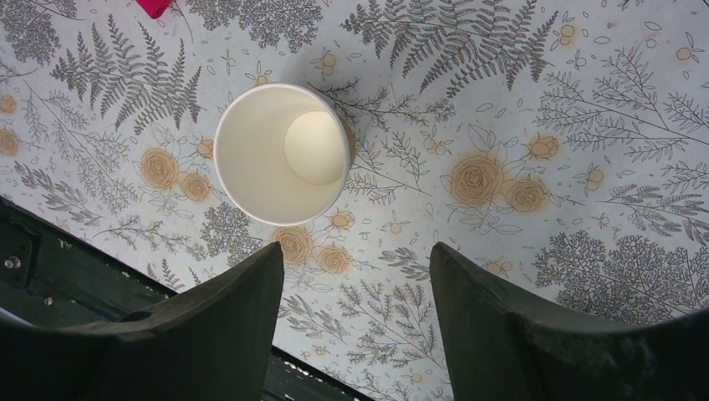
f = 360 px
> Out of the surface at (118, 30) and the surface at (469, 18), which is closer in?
the surface at (469, 18)
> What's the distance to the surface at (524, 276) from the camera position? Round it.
30 cm
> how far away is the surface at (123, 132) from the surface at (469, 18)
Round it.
32 cm
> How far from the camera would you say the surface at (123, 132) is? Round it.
34 cm
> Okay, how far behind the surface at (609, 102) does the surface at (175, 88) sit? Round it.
6 cm
